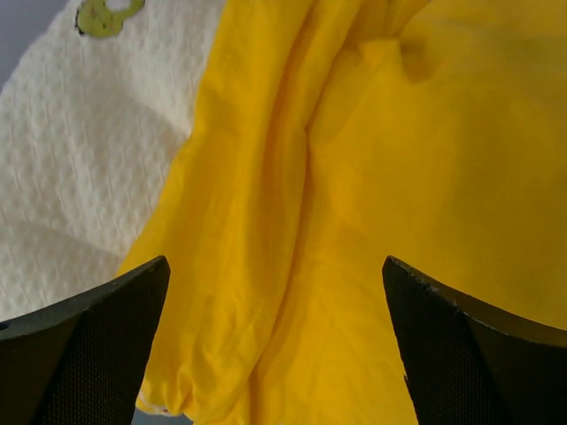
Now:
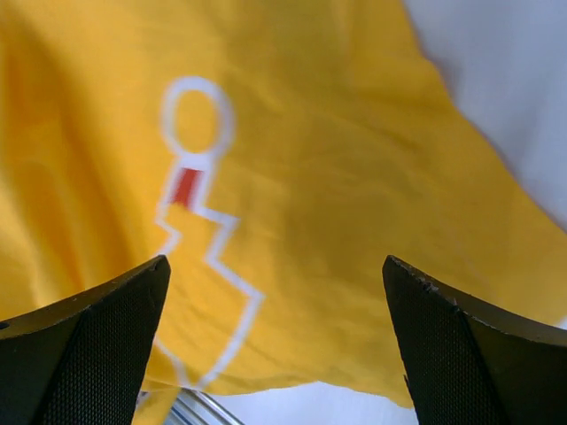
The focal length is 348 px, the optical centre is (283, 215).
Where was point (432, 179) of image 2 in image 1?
out of view
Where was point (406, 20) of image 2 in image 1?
out of view
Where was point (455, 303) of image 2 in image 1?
on the gripper
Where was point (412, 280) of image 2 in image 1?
on the gripper
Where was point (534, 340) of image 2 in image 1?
on the gripper
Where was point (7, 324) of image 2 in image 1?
on the gripper
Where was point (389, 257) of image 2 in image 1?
on the gripper
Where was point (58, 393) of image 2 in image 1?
on the gripper
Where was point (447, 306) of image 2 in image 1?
on the gripper
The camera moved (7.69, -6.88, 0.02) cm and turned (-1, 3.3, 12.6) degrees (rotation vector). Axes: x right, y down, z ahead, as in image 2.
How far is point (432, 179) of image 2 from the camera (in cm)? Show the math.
Match in image 1: out of view, so can't triangulate
Depth ≈ 17.6 cm
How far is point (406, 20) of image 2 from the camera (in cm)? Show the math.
Match in image 1: out of view, so can't triangulate
Depth ≈ 17.2 cm
